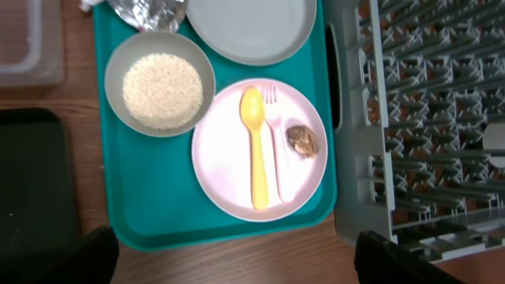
range to the whitish-pink plate located at (x=221, y=141) from gripper tips: 10.5 inches
remaining stroke from the gripper tips to the yellow spoon located at (x=252, y=105): 10.8 inches
claw alignment to the bowl located at (x=146, y=43): left: 4.2 inches; up: 1.5 inches
